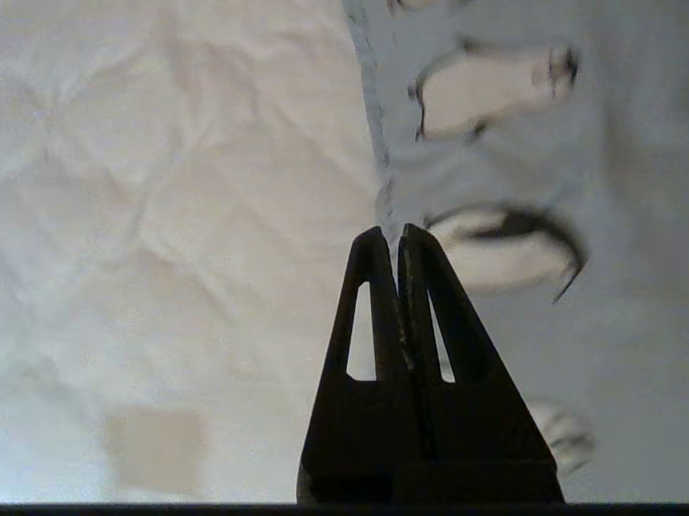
estimated 3D distance, the spot at 294,127 to the spot at 265,128 (millimeters): 36
the spot at 294,127-the spot at 147,40 closer to camera: spot at 294,127
the spot at 196,187 distance from lens (millimeters): 566
farther object (the spot at 674,474 | the spot at 83,397): spot at 83,397
depth gap the spot at 130,16 vs the spot at 265,128 (millimeters): 88
